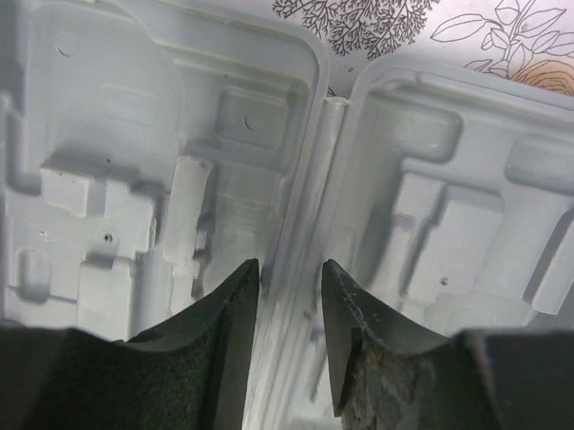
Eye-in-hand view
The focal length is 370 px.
The spot at pixel column 271, row 355 lies at roughly 166mm from the camera.
The spot at pixel column 179, row 87 has a depth from the camera of 141mm.
The picture puts the spot at pixel column 98, row 83 at a depth of 141mm.
Looking through the camera, the spot at pixel column 375, row 72 is about 134mm away.
The picture puts the spot at pixel column 116, row 144 at a depth of 147mm.
